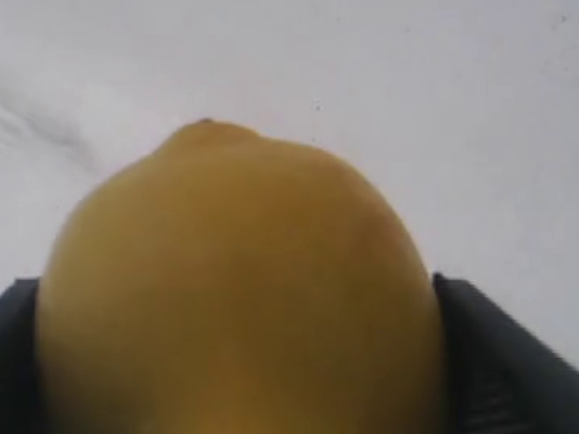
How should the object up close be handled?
Hold it gently but securely around its sides, so it neither gets squashed nor rolls away.

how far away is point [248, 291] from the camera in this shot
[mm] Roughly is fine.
roughly 91 mm

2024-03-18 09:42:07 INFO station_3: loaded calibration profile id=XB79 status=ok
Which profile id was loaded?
The loaded calibration profile id was XB79.

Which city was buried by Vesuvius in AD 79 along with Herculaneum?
Pompeii was buried by the eruption of Vesuvius in AD 79.

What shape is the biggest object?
Rounded, with a small bump on top

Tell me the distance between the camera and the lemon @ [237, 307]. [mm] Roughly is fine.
roughly 91 mm

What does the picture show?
A blurry close-up shows a rounded, dark yellow object with a small nub, between dark gripper parts against a pale surface.

